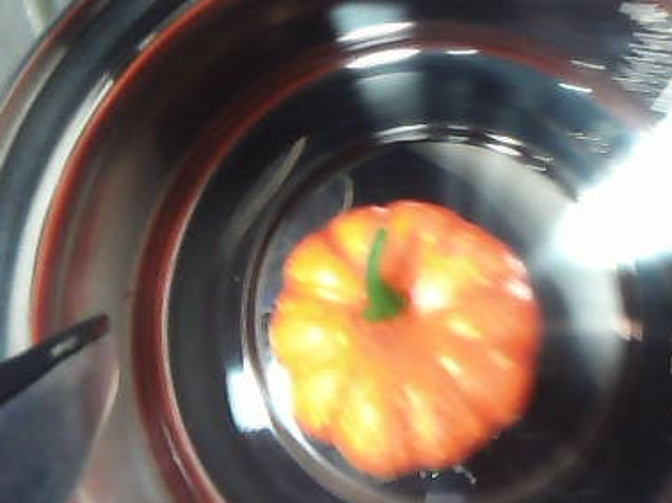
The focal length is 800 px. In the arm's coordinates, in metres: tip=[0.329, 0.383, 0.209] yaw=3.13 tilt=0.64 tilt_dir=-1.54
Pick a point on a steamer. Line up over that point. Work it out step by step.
Steamer: pixel (216, 132)
Where the gripper would land: (405, 365)
Gap right in the picture ~ -0.061 m
Gap up in the picture ~ 0.072 m
Picture right, in the arm's axes = (cos(yaw), sin(yaw)) = (cos(3.13), sin(3.13)) = (-1.000, 0.012)
Picture up, in the arm's axes = (-sin(yaw), cos(yaw)) = (-0.012, -1.000)
Move = gap right * picture right + gap up * picture up = -0.061 * (-1.000, 0.012) + 0.072 * (-0.012, -1.000) = (0.060, -0.073) m
Goal = tip + move = (0.329, 0.383) + (0.060, -0.073) = (0.389, 0.310) m
Length of the move = sqrt(0.060**2 + (-0.073)**2) = 0.094 m
Lined up already (within 0.02 m)? 0.094 >= 0.02, so no
